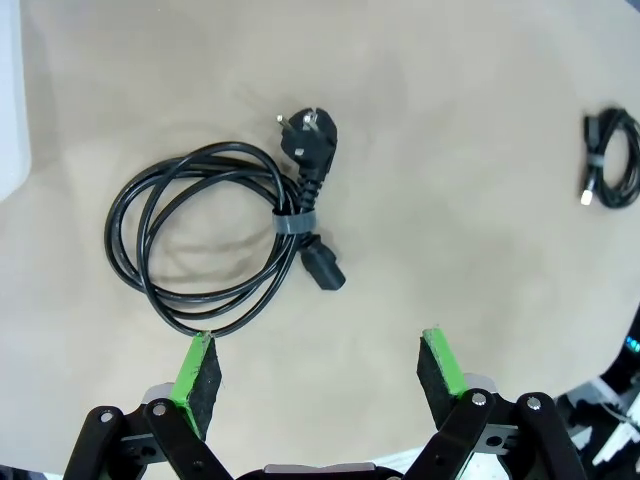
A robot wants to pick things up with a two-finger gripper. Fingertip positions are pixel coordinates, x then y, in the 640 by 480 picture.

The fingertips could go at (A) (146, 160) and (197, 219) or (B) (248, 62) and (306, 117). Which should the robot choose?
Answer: A

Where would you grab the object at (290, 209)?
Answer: [[164, 153], [208, 204]]

